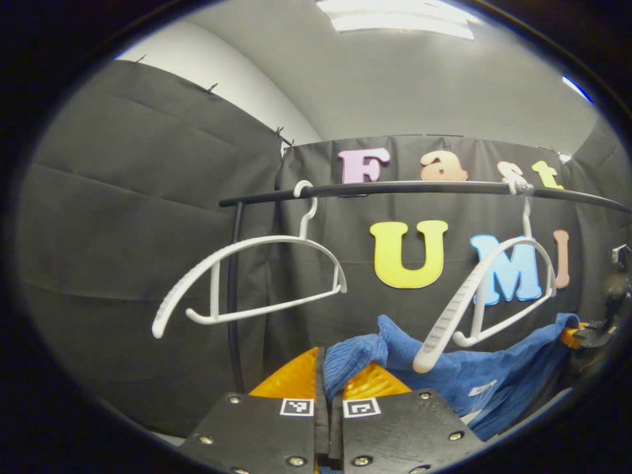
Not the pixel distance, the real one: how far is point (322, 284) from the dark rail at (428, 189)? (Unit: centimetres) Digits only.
74.7

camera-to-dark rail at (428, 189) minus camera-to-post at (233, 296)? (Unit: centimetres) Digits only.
-12.4

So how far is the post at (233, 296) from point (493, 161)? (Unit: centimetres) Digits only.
130.6

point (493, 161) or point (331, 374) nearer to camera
point (331, 374)

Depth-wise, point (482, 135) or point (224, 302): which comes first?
point (224, 302)

